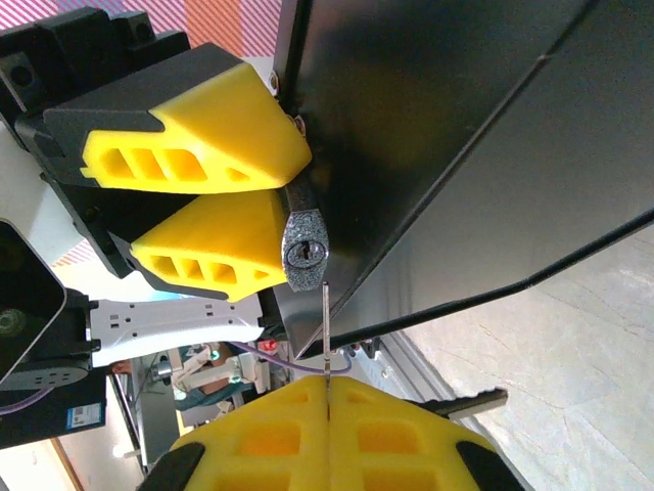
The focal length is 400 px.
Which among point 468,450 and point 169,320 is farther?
point 169,320

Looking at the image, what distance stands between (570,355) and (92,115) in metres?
0.287

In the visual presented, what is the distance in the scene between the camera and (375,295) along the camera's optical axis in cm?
14.0

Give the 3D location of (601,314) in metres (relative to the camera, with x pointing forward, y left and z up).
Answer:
(0.232, -0.163, -0.039)

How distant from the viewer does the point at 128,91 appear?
0.110 meters

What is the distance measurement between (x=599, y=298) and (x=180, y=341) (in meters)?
0.430

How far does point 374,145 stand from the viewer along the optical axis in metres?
0.090

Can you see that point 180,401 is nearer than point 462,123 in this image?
No

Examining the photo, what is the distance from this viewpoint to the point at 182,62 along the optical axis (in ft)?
0.402

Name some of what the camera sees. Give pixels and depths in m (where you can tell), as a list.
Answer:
- padlock (304, 249): 0.109 m
- key (325, 322)

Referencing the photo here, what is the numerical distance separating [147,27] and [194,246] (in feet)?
0.283

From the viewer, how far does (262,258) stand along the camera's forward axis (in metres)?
0.128

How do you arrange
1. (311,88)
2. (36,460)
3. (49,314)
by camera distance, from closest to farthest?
1. (311,88)
2. (49,314)
3. (36,460)

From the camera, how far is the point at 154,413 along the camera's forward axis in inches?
41.41

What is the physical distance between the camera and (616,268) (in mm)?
219

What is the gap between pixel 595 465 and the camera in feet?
0.828

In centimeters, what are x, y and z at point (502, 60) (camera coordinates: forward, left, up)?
(5.3, -2.4, 2.5)

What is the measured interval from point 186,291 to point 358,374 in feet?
1.686
